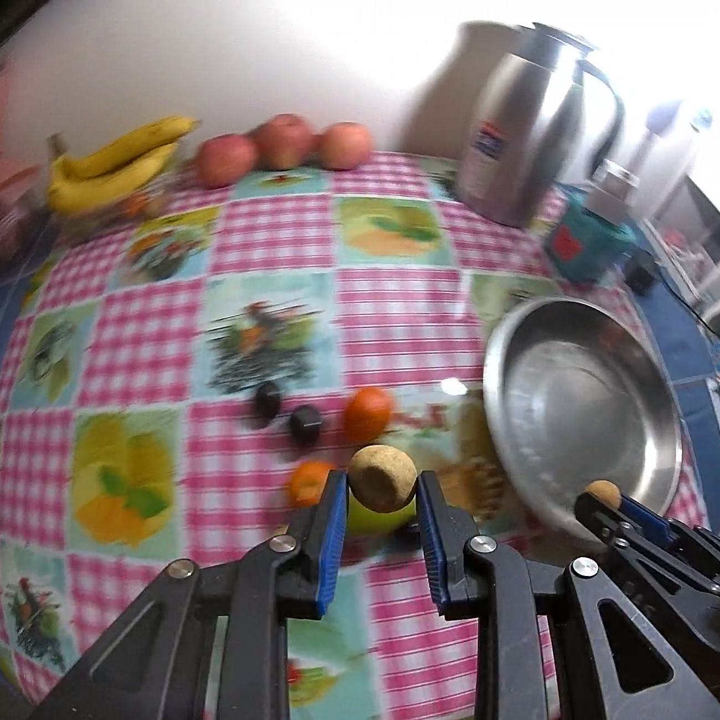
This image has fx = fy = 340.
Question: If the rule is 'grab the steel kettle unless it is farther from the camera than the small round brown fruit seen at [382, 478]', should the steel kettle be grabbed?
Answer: No

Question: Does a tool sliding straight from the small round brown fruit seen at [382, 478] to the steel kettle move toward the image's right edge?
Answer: Yes

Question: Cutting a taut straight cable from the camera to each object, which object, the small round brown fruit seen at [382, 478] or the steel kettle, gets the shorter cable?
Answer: The small round brown fruit

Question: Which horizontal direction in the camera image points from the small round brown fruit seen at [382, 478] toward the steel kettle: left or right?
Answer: Right

